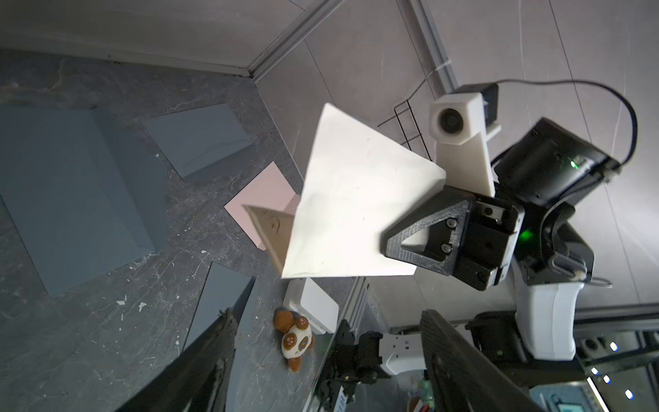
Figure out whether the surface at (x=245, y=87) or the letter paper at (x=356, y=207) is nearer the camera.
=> letter paper at (x=356, y=207)
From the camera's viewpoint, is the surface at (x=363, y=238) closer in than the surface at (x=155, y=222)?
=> Yes
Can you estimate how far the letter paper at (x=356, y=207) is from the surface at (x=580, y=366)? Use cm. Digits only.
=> 44.8
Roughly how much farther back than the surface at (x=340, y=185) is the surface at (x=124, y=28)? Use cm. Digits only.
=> 26.3
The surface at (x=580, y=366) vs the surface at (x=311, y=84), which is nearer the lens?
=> surface at (x=580, y=366)
